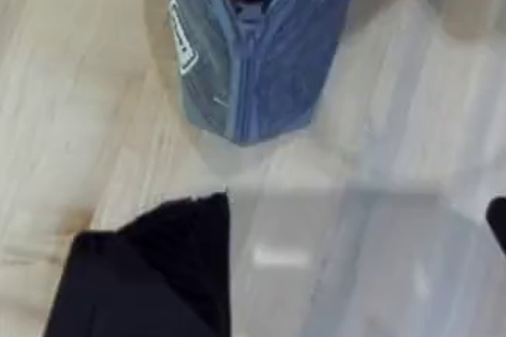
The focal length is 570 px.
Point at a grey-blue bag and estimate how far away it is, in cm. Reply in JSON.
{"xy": [255, 56], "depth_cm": 26.6}
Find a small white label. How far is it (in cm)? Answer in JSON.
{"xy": [185, 50], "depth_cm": 30.8}
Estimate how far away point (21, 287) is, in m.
0.338
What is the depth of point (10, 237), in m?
0.344
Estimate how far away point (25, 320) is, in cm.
33.5
